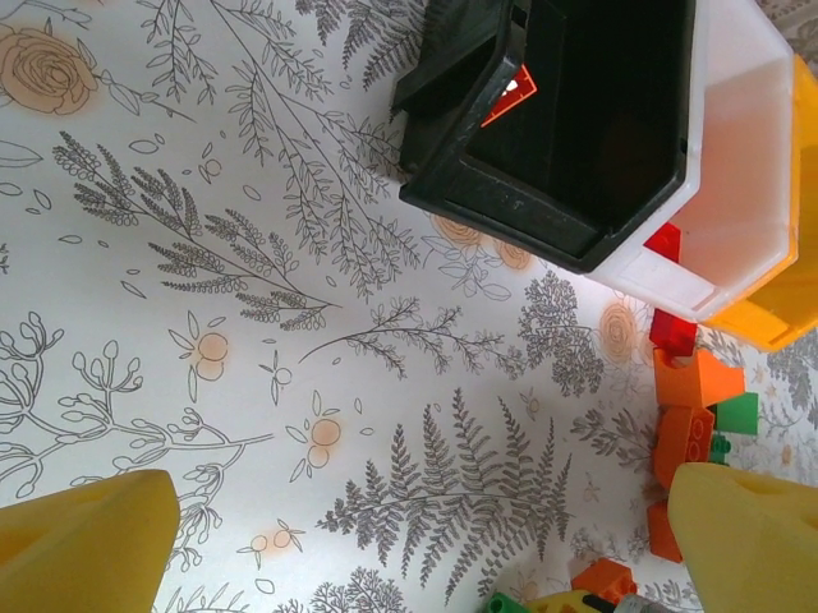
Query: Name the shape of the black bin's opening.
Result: angular, many-sided
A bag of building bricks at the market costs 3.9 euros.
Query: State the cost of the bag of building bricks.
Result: The bag of building bricks costs 3.9 euros.
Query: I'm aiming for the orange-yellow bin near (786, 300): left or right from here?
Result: Right.
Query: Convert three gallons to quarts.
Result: 12 quarts
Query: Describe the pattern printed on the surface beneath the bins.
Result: ferns, leafy sprigs and flowers
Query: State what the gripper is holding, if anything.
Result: nothing
